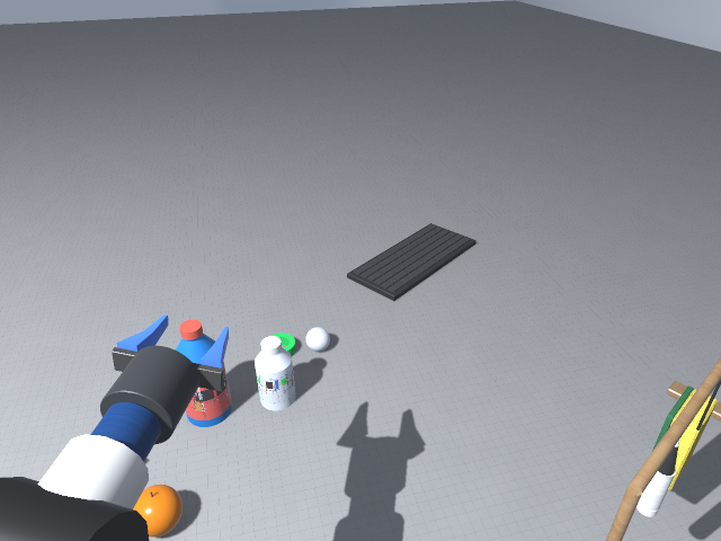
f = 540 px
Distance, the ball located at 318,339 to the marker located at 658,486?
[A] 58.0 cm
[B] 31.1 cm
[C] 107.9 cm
A
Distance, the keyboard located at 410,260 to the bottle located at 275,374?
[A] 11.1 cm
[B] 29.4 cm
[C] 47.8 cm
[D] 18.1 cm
C
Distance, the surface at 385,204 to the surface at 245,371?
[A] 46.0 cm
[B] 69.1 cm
B
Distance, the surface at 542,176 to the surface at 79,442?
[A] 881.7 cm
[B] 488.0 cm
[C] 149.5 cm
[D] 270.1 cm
C
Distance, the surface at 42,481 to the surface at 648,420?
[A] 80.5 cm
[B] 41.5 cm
A
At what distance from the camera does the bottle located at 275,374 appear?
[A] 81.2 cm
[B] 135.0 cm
A
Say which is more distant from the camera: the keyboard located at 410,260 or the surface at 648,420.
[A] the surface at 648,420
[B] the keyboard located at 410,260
B
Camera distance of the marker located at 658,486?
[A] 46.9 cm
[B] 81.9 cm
A
